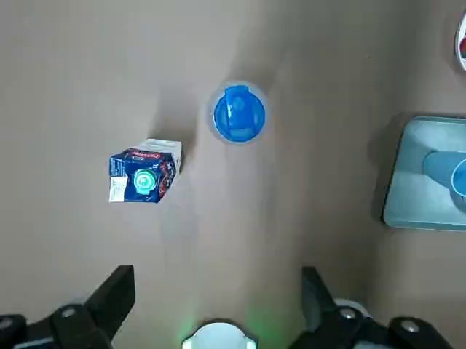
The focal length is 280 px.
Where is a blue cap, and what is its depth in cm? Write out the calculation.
Location: (240, 110)
Edges: (221, 97), (258, 134)
Apparent span = sqrt((258 - 221)**2 + (134 - 97)**2) = 52 px
True span ~ 6.2 cm
Depth = focal length * true span / apparent span = 280 * 6.2 / 52 = 33.4 cm
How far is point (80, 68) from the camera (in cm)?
54.6
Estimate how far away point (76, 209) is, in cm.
62.5
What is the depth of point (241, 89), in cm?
32.7
